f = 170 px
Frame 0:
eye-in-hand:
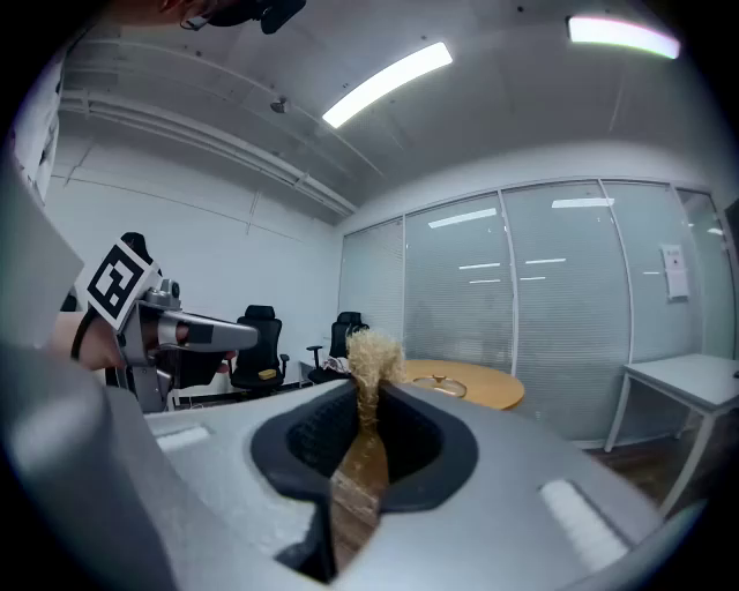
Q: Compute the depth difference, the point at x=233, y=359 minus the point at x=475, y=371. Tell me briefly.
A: That's about 47 centimetres.
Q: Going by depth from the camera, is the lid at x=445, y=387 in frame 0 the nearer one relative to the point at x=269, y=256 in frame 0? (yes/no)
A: Yes
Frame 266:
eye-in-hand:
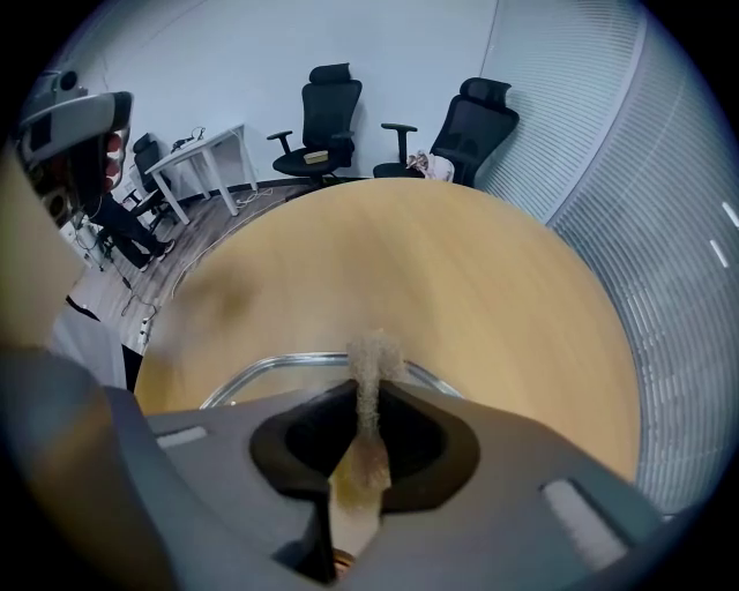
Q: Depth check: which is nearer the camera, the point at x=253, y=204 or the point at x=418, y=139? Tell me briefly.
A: The point at x=418, y=139 is nearer.
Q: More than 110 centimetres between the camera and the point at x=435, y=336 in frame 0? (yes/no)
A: Yes
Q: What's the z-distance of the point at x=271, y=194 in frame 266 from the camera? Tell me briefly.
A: Roughly 155 centimetres.
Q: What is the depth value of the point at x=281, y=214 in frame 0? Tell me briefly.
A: Somewhere near 226 centimetres.
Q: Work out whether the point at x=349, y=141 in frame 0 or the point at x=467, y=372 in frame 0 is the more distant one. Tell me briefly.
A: I'd go with the point at x=349, y=141 in frame 0.
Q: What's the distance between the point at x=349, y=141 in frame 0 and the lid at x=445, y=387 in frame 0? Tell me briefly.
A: 316 centimetres or so.
